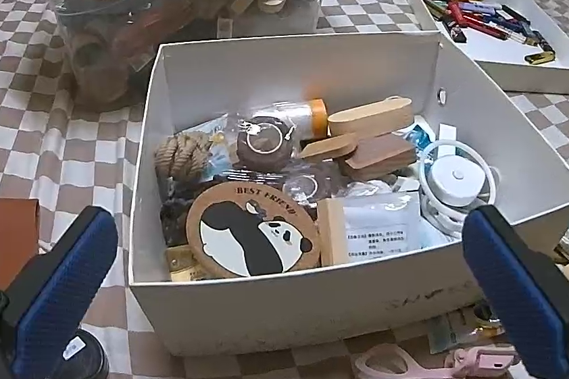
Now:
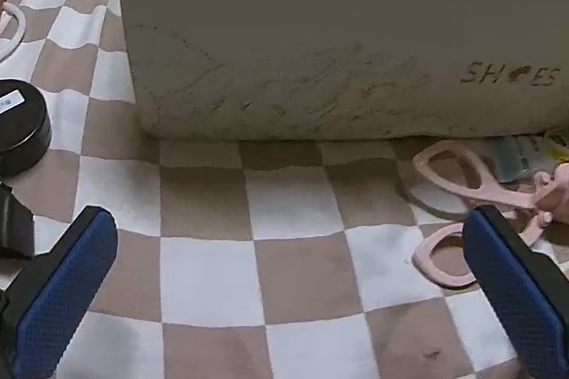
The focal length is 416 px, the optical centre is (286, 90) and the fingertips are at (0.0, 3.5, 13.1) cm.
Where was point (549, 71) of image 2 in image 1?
[462, 283]
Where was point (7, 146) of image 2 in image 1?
out of view
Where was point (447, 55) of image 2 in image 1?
[371, 304]
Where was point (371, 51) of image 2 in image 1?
[316, 312]
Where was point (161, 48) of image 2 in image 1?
[176, 329]
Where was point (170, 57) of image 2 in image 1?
[182, 332]
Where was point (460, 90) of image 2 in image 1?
[388, 312]
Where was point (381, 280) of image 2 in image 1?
out of view
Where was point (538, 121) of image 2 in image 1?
[467, 300]
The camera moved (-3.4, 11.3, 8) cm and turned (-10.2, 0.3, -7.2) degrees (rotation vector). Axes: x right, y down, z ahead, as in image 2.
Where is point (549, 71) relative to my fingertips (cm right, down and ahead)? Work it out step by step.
In image 1: (462, 283)
Lens distortion: too large to triangulate
Depth by eye ≈ 19.0 cm
Right of the camera ≈ 14.0 cm
Down from the camera ≈ -1.1 cm
From the fingertips = (right, down, depth) - fingertips = (14.0, -1.1, 19.0) - (0.0, 3.5, 13.1) = (14.0, -4.6, 5.9) cm
Between the fingers? no
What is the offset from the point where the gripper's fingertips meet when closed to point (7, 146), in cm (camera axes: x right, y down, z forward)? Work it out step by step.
In image 1: out of view, so can't triangulate
Depth by eye ≈ 15.5 cm
Right of the camera ≈ -12.5 cm
Down from the camera ≈ 2.5 cm
From the fingertips = (right, down, depth) - fingertips = (-12.5, 2.5, 15.5) - (0.0, 3.5, 13.1) = (-12.5, -1.0, 2.4) cm
Between the fingers? no
